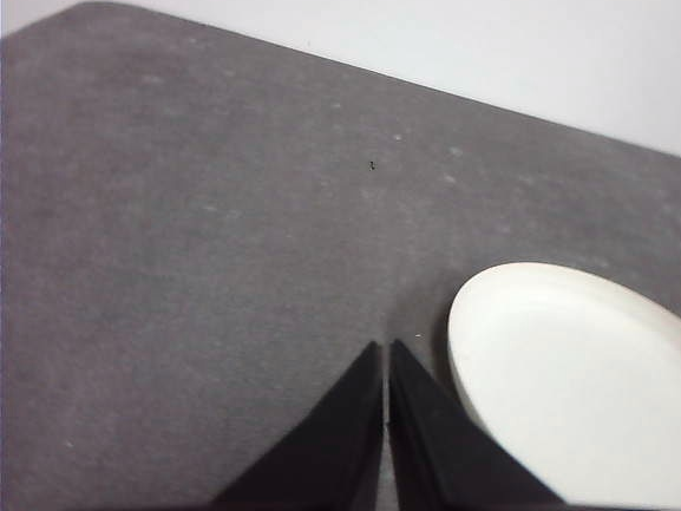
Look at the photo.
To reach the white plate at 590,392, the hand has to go right.
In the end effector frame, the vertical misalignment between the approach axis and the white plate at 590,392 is 5.1 inches down.
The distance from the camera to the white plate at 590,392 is 12.4 inches.
